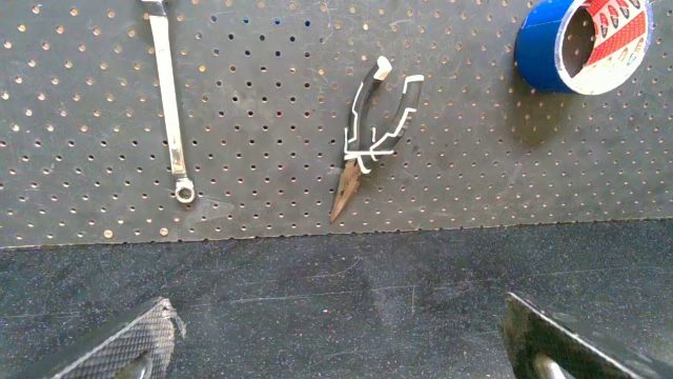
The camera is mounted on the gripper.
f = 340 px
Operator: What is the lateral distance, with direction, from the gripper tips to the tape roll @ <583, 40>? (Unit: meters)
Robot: right by 0.223
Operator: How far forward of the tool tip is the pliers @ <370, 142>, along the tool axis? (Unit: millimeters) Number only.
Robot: 255
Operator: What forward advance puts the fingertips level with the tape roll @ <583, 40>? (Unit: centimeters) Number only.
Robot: 29.6
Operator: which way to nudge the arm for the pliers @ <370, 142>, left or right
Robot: right
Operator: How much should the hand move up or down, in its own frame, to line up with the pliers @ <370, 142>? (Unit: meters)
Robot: down by 0.035
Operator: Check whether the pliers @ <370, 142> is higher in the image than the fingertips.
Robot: yes
